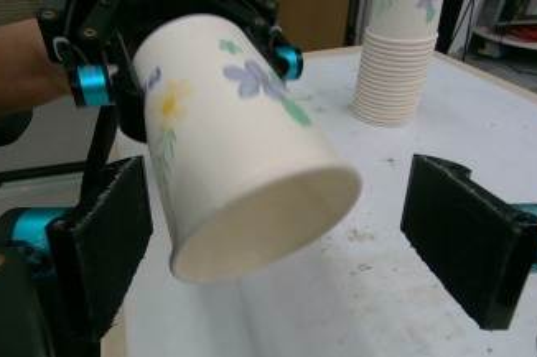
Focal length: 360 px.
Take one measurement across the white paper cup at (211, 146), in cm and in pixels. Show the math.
Actual size ~ 4.9 cm
Edge pixels: (152, 157), (316, 127)
Size in the image = sqrt((316 - 152)**2 + (157 - 127)**2) = 167 px
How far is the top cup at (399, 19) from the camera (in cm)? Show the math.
Actual size ~ 6.5 cm
Edge pixels: (369, 19), (438, 19)
Size in the image = 438 - 369 = 69 px
Distance = focal length * actual size / size in the image = 360 * 6.5 / 69 = 33.9 cm
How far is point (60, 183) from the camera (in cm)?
144.9
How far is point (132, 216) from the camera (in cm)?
9.6
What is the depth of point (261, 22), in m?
0.164
